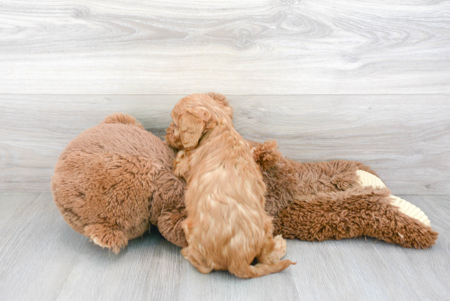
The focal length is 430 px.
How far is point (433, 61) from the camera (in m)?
0.763
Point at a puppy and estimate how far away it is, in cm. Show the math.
Position in the image: (222, 191)
Edge pixels: (190, 95), (248, 277)
Size in the image = sqrt((248 - 190)^2 + (277 - 95)^2) = 191 px
Real size ≈ 27.6 cm
Distance from the camera = focal length * real size / size in the image = 430 * 27.6 / 191 = 62.1 cm
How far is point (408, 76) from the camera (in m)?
0.771
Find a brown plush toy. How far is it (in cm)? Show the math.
Position in the image: (150, 192)
Edge pixels: (53, 176), (428, 220)
Size in the image = sqrt((428 - 53)^2 + (220 - 176)^2) = 378 px
Real size ≈ 60.6 cm
Distance from the camera = focal length * real size / size in the image = 430 * 60.6 / 378 = 68.9 cm
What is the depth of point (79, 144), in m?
0.678
